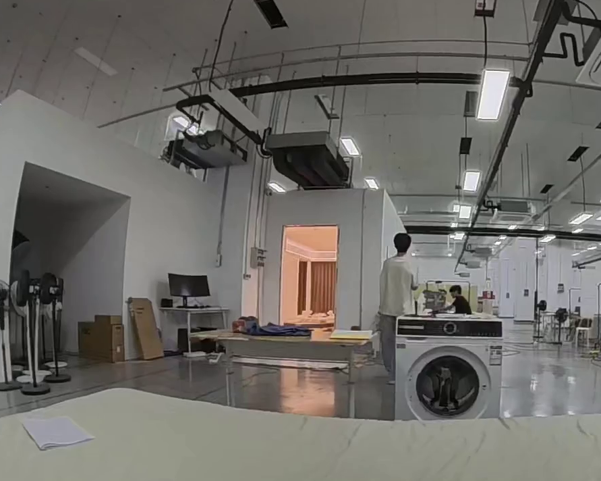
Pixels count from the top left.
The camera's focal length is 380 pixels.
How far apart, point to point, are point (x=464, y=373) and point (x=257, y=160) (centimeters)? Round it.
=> 613 cm
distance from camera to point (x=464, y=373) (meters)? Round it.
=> 1.90 m
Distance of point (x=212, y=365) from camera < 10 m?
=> yes
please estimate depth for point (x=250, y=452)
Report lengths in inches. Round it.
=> 31 in
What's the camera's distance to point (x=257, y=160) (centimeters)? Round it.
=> 733 cm
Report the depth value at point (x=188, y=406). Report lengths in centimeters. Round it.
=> 117 cm
